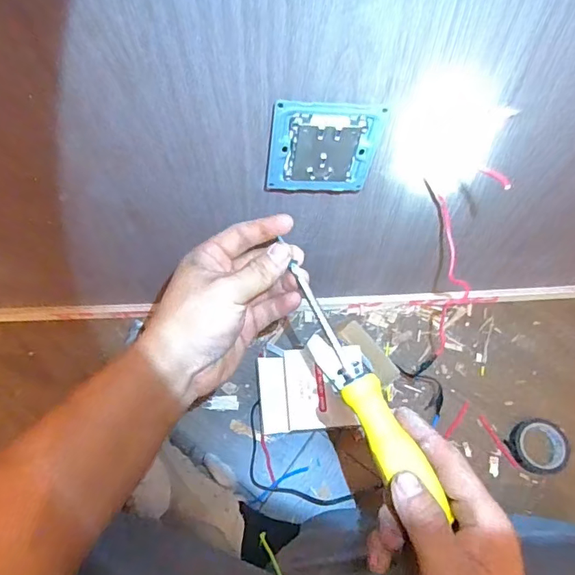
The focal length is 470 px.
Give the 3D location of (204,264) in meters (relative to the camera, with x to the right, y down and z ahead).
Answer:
(-0.062, -0.017, 0.346)

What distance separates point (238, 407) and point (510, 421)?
13.61 inches

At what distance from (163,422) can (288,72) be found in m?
0.248

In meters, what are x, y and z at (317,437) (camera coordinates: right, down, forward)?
(0.037, 0.184, 0.574)

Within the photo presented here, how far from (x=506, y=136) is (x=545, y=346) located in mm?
379

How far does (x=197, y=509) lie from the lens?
463mm

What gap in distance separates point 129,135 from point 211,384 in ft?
0.652

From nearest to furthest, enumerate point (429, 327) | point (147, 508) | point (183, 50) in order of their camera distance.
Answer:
point (183, 50) < point (147, 508) < point (429, 327)

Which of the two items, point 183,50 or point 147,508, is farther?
point 147,508

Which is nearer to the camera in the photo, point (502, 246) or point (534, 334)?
point (502, 246)

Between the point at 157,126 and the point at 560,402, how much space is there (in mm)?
592

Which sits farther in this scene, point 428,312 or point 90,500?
point 428,312

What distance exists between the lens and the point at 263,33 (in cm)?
28.4

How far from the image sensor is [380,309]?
0.645 meters

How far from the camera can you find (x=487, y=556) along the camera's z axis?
0.874 feet

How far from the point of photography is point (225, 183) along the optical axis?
0.411 meters

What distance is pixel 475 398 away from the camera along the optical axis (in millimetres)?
605

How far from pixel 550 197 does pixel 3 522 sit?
51.6cm

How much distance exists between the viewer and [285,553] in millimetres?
440

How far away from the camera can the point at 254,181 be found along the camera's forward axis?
40.7 cm

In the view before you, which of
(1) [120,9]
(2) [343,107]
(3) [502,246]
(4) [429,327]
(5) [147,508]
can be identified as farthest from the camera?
(4) [429,327]

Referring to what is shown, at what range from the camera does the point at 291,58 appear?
30.1cm

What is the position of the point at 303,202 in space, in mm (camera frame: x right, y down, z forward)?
(15, -81, 442)
